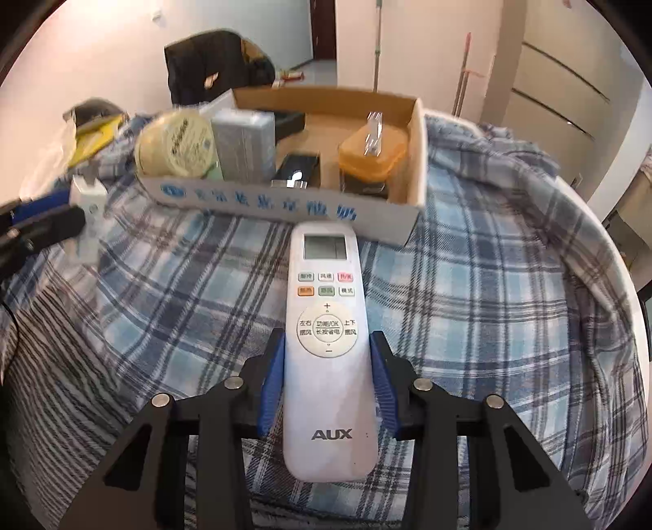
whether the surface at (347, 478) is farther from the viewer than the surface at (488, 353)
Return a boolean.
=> False
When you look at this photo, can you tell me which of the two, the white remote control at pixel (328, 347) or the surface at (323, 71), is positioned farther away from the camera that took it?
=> The surface at (323, 71).
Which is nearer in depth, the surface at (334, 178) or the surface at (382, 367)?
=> The surface at (382, 367).
